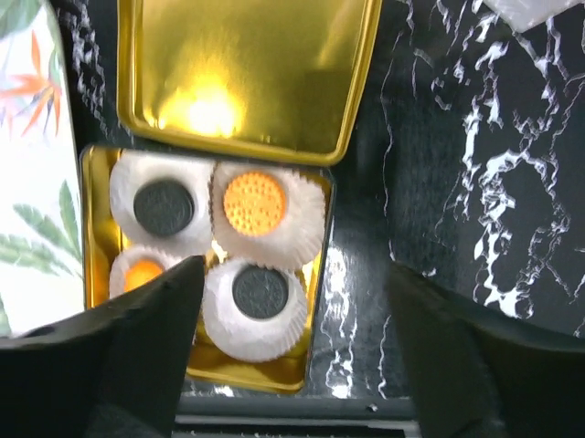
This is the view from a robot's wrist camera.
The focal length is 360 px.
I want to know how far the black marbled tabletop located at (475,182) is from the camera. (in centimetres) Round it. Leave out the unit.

27

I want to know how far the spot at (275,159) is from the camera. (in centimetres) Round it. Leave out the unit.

27

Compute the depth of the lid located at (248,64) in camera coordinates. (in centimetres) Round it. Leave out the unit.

26

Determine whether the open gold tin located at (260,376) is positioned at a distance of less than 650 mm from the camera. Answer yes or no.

Yes.

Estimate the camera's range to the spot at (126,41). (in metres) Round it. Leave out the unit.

0.26

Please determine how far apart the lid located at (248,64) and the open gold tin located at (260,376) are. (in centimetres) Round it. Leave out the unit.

24

